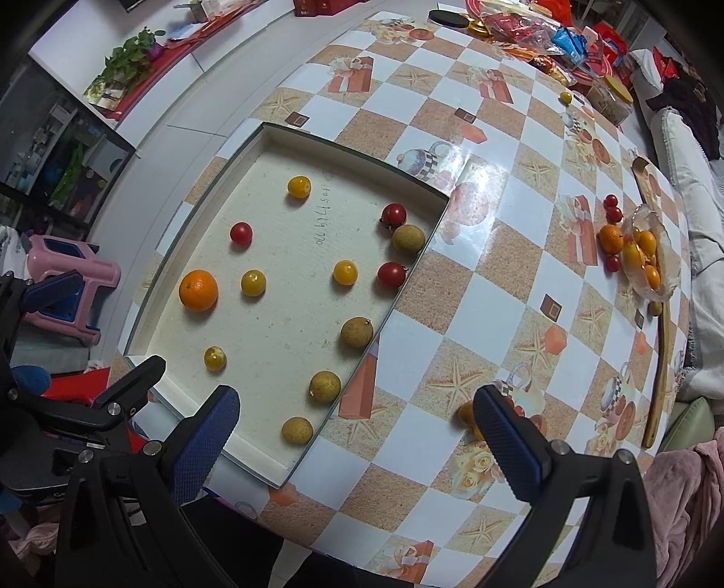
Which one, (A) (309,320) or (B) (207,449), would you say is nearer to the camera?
(B) (207,449)

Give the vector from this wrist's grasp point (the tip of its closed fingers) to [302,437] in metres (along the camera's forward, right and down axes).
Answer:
(0.080, -0.044, 0.069)

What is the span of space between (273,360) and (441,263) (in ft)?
0.574

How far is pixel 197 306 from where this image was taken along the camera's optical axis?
222 mm

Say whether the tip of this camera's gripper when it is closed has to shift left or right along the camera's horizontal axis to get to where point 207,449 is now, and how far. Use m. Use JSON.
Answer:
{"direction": "left", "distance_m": 0.051}

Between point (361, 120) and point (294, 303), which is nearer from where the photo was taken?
point (294, 303)

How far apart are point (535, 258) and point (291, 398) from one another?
0.274m

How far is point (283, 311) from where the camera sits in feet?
0.793

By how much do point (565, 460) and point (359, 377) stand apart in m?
0.191

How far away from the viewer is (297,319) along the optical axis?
0.790 feet

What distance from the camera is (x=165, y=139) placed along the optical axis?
37.60 inches

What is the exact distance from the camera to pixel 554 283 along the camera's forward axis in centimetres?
23.4

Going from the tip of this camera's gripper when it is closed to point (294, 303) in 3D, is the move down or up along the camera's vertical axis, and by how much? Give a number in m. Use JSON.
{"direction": "up", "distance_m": 0.041}

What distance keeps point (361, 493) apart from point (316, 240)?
0.798ft

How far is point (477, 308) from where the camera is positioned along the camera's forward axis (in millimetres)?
237

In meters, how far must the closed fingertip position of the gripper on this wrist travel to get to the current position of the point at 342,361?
0.108

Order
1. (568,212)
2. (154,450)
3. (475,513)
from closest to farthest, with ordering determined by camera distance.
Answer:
(154,450), (475,513), (568,212)

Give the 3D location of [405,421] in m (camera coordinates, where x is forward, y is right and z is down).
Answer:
(0.230, 0.045, 0.100)

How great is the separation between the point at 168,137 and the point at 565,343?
1.623 meters

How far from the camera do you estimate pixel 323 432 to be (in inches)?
9.16

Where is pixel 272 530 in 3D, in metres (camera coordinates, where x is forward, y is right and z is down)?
(0.218, -0.089, 0.237)

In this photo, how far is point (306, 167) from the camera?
10.15 inches

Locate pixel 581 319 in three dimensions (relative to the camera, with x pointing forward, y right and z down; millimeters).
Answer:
(227, 244, 11)

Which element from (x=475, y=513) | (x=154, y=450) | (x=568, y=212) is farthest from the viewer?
(x=568, y=212)

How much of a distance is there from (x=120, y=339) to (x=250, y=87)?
132.0cm

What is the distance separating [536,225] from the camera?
9.54 inches
